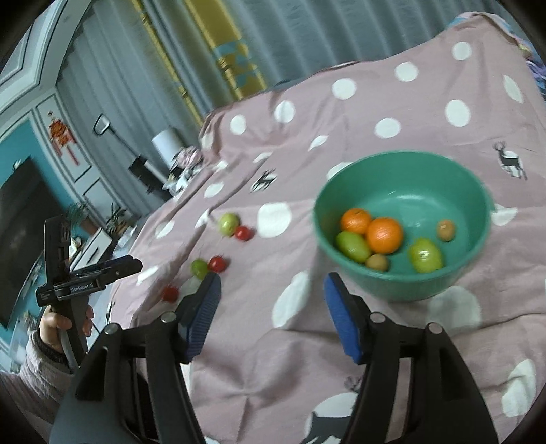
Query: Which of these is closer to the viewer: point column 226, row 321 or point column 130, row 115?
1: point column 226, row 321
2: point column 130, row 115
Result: 1
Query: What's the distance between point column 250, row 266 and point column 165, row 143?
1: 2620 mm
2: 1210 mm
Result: 2
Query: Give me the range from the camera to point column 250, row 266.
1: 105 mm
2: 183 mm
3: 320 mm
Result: 3
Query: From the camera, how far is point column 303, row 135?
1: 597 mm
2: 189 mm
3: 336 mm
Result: 1
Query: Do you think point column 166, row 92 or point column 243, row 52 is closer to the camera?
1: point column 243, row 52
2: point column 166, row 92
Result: 1
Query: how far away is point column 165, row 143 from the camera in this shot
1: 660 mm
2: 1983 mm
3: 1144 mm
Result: 3
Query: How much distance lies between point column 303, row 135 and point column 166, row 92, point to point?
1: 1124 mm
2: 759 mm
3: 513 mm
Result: 1
